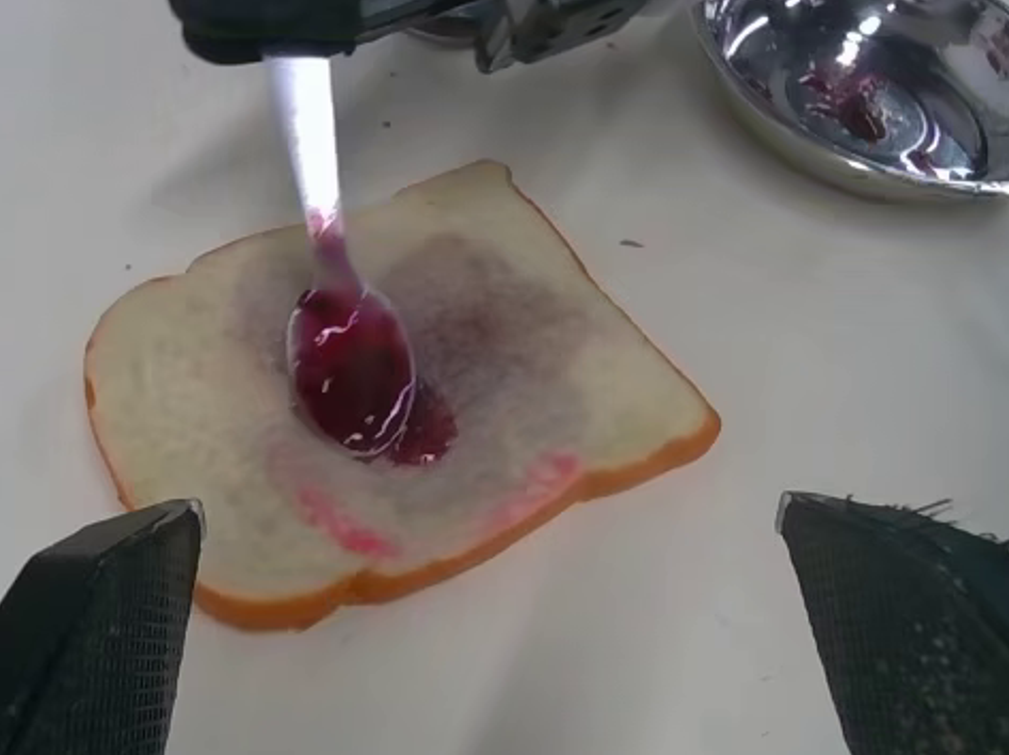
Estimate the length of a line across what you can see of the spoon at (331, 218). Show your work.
Real span ≈ 8.4 cm
Edge pixels: (310, 59), (363, 457)
Apparent span = √((363 - 310)² + (457 - 59)²) = 402 px
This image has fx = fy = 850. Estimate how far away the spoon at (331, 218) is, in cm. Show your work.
Depth = focal length × real span / apparent span = 850 × 8.4 / 402 = 17.8 cm
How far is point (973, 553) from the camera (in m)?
0.07
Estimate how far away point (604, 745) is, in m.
0.17
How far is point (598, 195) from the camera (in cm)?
25.6
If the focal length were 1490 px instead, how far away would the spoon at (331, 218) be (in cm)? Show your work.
Depth = focal length × real span / apparent span = 1490 × 8.4 / 402 = 31.1 cm
